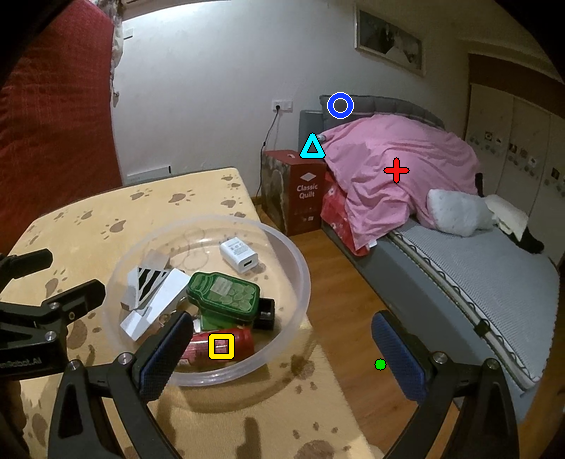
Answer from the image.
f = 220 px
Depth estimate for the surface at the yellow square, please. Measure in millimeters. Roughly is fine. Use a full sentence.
Along the camera's viewing axis, the surface at the yellow square is 152 mm out.
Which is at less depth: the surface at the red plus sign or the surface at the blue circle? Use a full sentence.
The surface at the red plus sign and the surface at the blue circle differ in depth, and the closer of them is the surface at the red plus sign.
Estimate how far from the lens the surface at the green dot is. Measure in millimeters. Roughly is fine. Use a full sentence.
From the lens, the surface at the green dot is about 808 mm away.
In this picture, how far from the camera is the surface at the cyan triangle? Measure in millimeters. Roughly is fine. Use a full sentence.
In this image, the depth of the surface at the cyan triangle is roughly 1553 mm.
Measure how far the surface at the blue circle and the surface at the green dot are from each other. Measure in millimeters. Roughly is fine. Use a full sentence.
From the surface at the blue circle to the surface at the green dot it is 1746 mm.
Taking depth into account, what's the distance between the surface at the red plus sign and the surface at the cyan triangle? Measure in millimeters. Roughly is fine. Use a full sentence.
A string stretched from the surface at the red plus sign to the surface at the cyan triangle would measure 827 mm.
